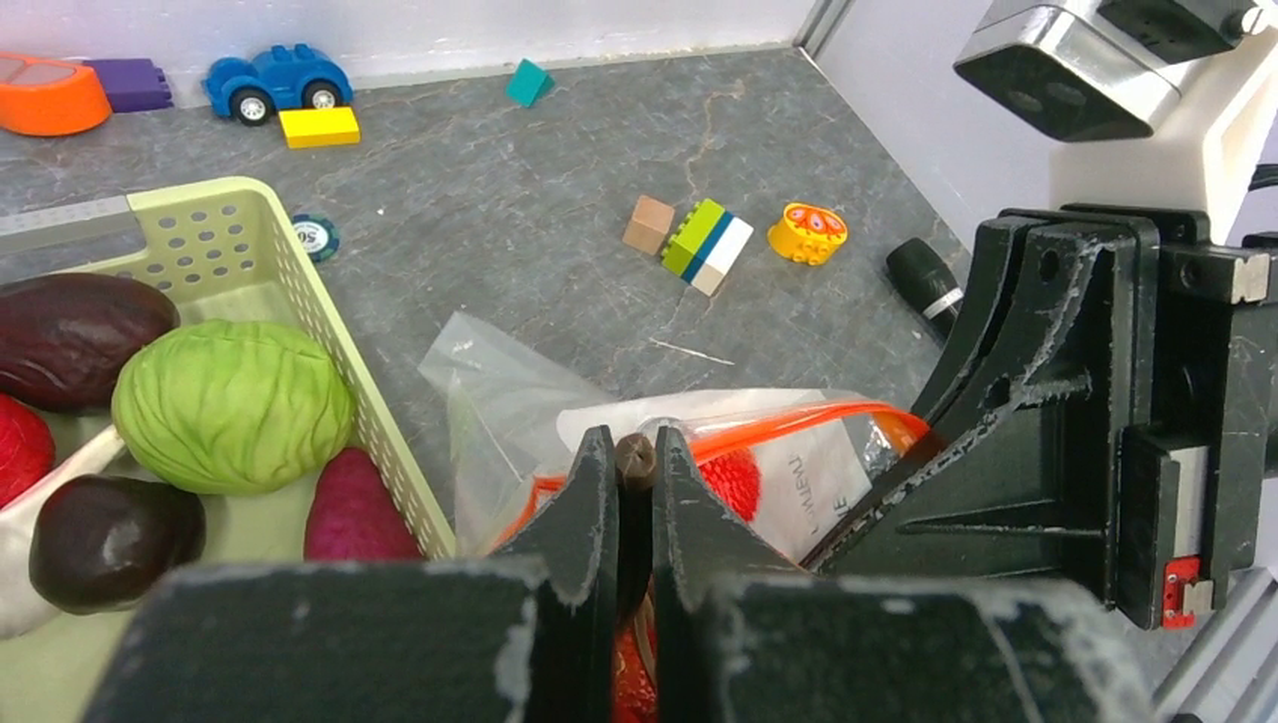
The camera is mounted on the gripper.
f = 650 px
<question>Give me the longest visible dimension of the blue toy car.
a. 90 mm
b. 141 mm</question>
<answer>a</answer>
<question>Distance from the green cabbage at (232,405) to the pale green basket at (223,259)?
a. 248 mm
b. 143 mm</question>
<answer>b</answer>
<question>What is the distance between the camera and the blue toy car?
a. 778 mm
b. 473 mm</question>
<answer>b</answer>
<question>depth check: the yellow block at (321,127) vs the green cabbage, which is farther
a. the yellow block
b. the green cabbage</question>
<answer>a</answer>
